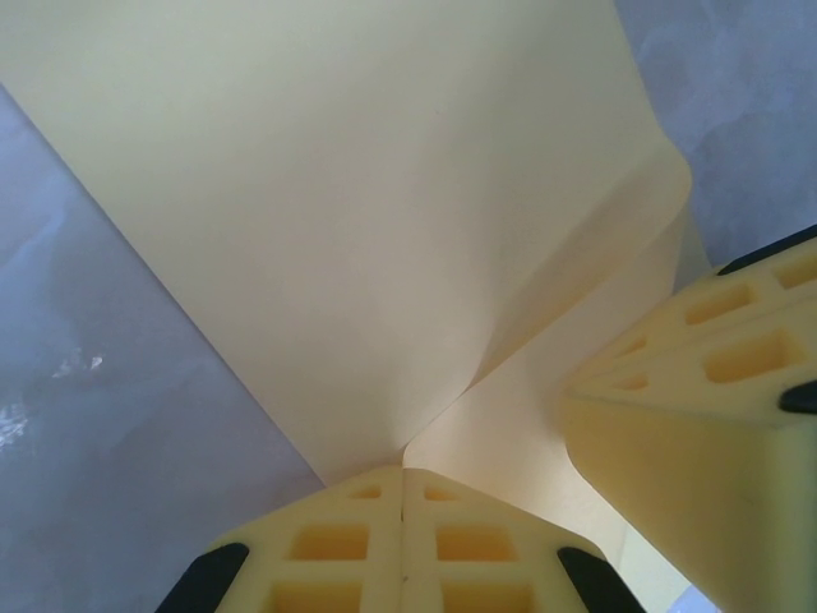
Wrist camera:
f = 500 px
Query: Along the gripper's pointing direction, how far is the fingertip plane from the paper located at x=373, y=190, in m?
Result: 0.016 metres
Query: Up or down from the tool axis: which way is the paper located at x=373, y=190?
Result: up
